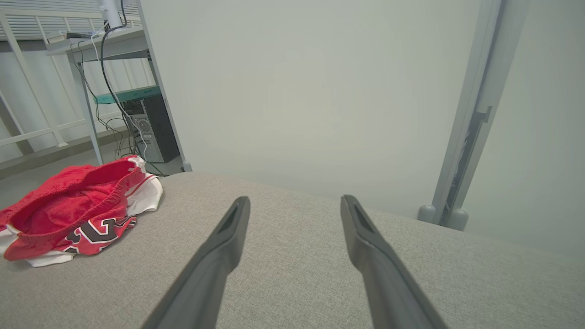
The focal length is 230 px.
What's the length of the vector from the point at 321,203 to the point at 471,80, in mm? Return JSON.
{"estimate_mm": 405}
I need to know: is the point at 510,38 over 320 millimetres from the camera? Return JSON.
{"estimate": true}
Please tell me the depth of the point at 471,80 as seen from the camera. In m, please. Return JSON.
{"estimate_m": 0.453}
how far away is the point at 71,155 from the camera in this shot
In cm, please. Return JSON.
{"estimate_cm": 206.6}
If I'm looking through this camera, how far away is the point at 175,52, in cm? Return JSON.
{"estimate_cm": 76.5}
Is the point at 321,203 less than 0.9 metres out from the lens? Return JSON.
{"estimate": true}
